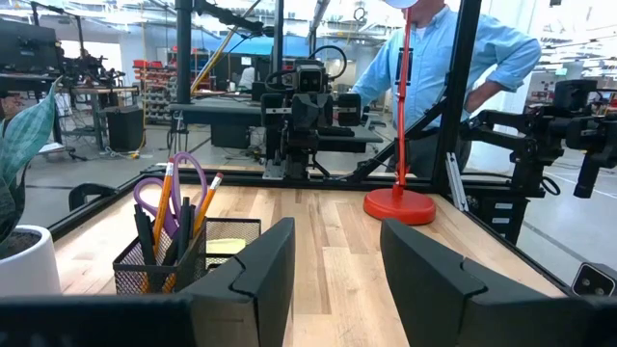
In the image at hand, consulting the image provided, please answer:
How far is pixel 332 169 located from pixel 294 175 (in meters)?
0.168

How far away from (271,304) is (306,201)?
54.6 cm

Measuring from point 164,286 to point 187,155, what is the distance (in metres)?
0.147

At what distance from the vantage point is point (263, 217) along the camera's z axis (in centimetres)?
54.0

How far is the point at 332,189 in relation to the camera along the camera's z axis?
0.701m

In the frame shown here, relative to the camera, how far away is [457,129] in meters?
0.710

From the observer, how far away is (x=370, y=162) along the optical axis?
0.752 meters

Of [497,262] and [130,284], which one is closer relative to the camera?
[130,284]

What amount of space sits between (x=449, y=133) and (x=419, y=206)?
0.237 metres

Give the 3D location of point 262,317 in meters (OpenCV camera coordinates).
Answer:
(-0.010, 0.028, 0.062)

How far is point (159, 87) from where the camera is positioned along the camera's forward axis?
4.141 metres

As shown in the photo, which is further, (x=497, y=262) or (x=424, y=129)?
(x=424, y=129)

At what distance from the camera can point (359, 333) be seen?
12.34 inches

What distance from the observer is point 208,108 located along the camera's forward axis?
1.100 metres

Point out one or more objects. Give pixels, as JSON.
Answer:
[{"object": "light blue shirt", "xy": [435, 64]}]

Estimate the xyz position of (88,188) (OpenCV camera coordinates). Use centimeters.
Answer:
(-41.0, 2.2, 56.8)

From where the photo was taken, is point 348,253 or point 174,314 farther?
point 348,253

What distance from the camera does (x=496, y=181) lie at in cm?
80.0
